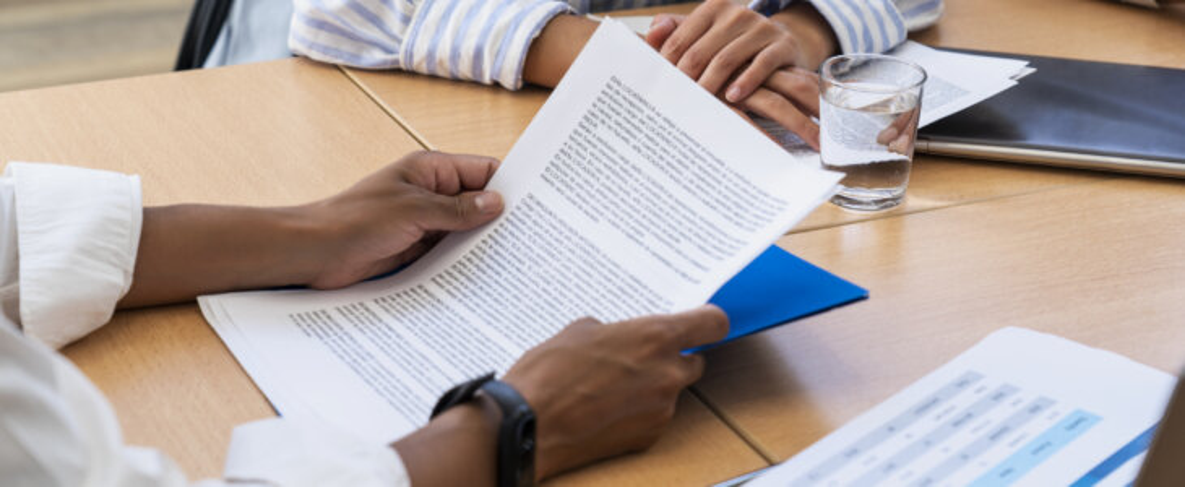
How long is the glass of water at pixel x=869, y=127, as best you can tell? Roughly 0.095 metres
Check whether the width of the glass of water at pixel x=869, y=127 is under 0.1 metres. Yes
Given the glass of water at pixel x=869, y=127 and the blue document folder at pixel x=779, y=293, return the one closer to the camera. The blue document folder
Based on this photo, what's the distance between the glass of water at pixel x=869, y=127 and the blue document folder at pixel x=779, y=293? Roughly 0.190 metres
